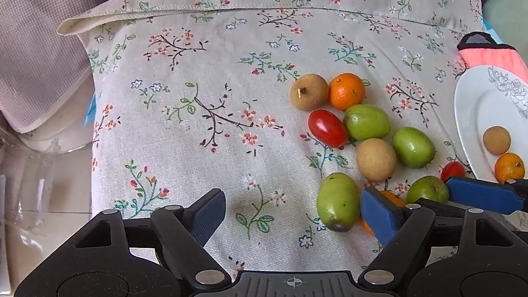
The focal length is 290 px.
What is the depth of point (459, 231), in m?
0.079
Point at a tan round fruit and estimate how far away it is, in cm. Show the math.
Pixel: (309, 94)
Endpoints: (290, 92), (328, 92)
Size in the image = 328 - 290 = 38 px
Actual size ≈ 2.8 cm
Depth = focal length * actual size / size in the image = 290 * 2.8 / 38 = 21.4 cm
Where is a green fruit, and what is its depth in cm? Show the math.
Pixel: (338, 194)
Endpoints: (337, 172), (339, 231)
Size in the image = sqrt((339 - 337)^2 + (231 - 172)^2) = 59 px
Actual size ≈ 3.7 cm
Depth = focal length * actual size / size in the image = 290 * 3.7 / 59 = 18.2 cm
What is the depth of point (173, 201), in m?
0.164
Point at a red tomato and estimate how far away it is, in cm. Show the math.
Pixel: (326, 126)
Endpoints: (310, 113), (345, 143)
Size in the image = sqrt((345 - 310)^2 + (143 - 113)^2) = 46 px
Actual size ≈ 3.3 cm
Depth = focal length * actual size / size in the image = 290 * 3.3 / 46 = 20.8 cm
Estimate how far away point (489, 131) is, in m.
0.221
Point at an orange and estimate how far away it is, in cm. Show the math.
Pixel: (347, 89)
Endpoints: (329, 98), (363, 83)
Size in the image = sqrt((363 - 329)^2 + (98 - 83)^2) = 37 px
Actual size ≈ 2.9 cm
Depth = focal length * actual size / size in the image = 290 * 2.9 / 37 = 22.7 cm
